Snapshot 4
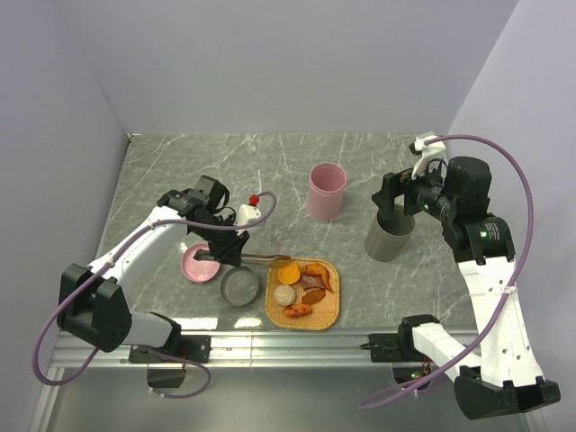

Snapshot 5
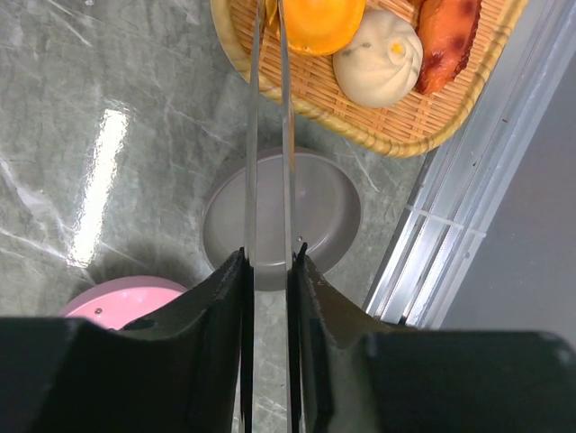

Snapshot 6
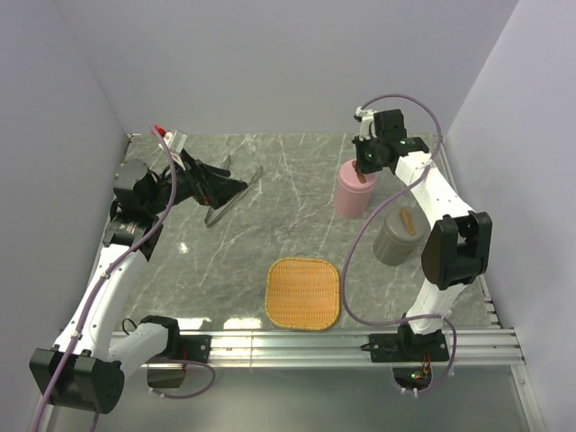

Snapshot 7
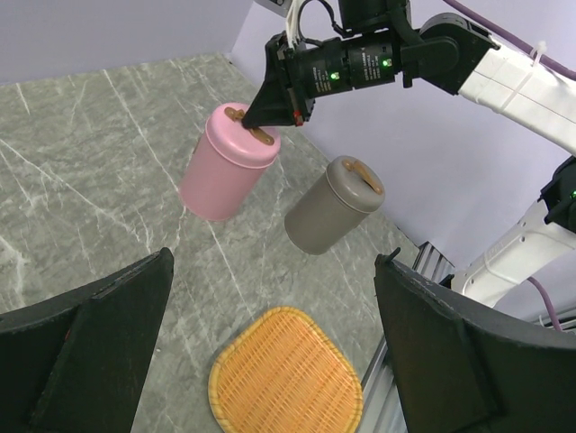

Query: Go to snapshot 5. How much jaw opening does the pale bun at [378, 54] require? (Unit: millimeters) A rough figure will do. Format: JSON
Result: {"result_mm": 48}
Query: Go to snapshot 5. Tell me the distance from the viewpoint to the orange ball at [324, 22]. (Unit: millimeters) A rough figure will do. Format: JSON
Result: {"result_mm": 200}
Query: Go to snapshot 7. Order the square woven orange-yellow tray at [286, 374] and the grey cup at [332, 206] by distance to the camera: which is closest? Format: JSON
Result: {"result": "square woven orange-yellow tray"}
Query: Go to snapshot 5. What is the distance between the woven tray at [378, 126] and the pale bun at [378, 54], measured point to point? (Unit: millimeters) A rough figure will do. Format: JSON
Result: {"result_mm": 52}
